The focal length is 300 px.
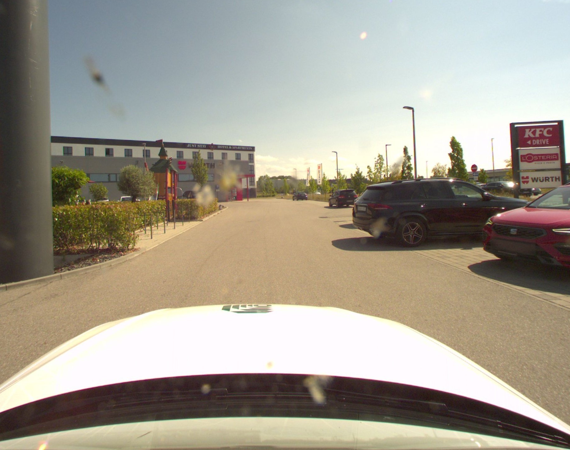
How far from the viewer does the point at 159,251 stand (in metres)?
7.45

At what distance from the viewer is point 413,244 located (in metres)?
8.53

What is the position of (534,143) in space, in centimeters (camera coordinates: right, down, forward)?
(1248, -421, 1707)

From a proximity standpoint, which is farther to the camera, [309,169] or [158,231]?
[309,169]

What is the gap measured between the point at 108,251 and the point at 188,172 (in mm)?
39199

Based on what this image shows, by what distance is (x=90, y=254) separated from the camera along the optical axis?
6.82 meters

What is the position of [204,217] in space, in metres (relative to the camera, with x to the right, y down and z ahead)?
(-4.87, -0.46, 17.52)

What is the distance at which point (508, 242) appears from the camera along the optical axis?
621cm

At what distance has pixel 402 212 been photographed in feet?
27.7

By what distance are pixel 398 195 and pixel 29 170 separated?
862 cm

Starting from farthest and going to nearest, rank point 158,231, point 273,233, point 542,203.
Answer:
point 158,231 > point 273,233 > point 542,203

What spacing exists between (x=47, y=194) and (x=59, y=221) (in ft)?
4.58

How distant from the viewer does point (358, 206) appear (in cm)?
923

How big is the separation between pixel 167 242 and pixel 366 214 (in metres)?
5.84

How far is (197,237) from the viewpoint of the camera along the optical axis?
1012 centimetres

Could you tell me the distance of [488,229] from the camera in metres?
6.57

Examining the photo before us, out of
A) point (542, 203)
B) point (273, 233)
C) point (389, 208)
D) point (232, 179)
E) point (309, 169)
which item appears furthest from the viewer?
point (309, 169)

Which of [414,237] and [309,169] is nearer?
[414,237]

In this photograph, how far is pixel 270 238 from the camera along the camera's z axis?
31.4ft

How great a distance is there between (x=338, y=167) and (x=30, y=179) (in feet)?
110

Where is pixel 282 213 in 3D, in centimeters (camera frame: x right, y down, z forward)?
(-29, -83, 2104)

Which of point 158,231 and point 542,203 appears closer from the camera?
point 542,203

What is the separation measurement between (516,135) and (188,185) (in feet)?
124
